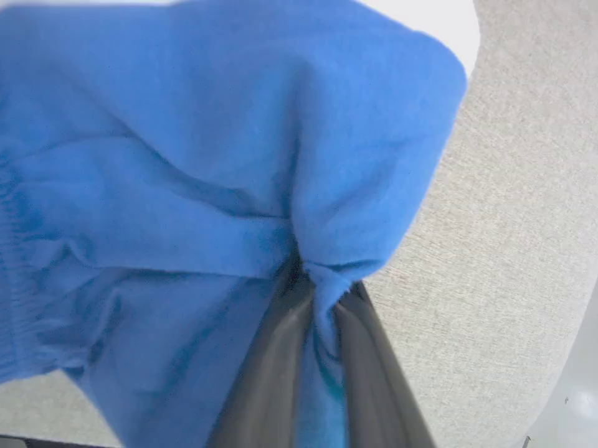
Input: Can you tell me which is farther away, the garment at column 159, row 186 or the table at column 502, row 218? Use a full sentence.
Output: Between the garment at column 159, row 186 and the table at column 502, row 218, the object deeper in the scene is the table.
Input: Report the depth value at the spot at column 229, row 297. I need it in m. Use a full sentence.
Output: The camera is separated from the spot at column 229, row 297 by 0.099 m.
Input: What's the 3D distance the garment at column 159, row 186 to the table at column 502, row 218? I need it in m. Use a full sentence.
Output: The estimated distance from the table at column 502, row 218 to the garment at column 159, row 186 is 0.186 m.
